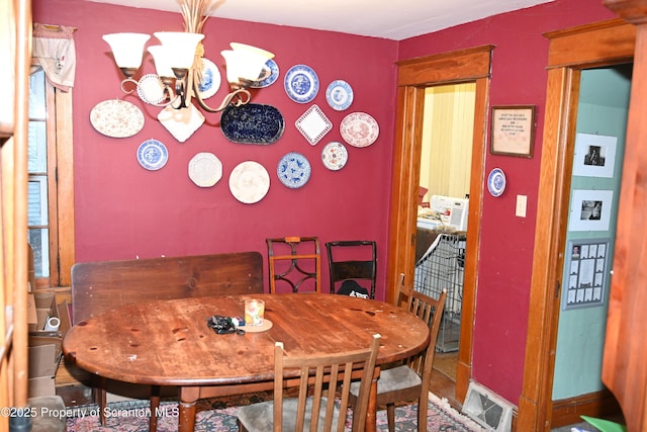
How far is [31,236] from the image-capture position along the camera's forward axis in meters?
3.68

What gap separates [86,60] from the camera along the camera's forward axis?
11.9 ft

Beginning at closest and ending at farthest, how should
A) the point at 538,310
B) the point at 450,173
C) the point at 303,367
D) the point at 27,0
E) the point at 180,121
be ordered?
the point at 27,0 → the point at 303,367 → the point at 538,310 → the point at 180,121 → the point at 450,173

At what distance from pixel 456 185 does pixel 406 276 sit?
6.26 feet

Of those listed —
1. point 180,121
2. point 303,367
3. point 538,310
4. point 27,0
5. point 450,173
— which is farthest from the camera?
point 450,173

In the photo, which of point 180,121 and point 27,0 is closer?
point 27,0

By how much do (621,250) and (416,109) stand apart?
3383 mm

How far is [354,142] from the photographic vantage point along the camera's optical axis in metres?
4.43

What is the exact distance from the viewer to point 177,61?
2.22 metres

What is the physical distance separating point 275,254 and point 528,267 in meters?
1.80

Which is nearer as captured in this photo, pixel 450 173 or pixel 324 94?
pixel 324 94

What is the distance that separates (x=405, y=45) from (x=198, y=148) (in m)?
1.73

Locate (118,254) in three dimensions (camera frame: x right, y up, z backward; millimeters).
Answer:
(-1348, -253, -3857)

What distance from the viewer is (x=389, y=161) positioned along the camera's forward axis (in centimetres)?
458

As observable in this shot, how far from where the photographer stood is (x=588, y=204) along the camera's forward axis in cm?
341

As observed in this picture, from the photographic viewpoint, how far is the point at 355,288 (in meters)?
4.38

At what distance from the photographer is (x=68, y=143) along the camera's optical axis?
365cm

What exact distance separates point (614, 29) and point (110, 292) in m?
3.02

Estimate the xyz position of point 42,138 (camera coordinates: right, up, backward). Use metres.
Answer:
(-1.74, 0.48, -3.63)

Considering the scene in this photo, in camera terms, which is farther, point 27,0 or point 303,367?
point 303,367

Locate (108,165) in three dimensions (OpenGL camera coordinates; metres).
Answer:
(-1.38, 0.33, -3.77)

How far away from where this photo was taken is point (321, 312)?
2951mm

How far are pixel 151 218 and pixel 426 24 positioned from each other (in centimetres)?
223
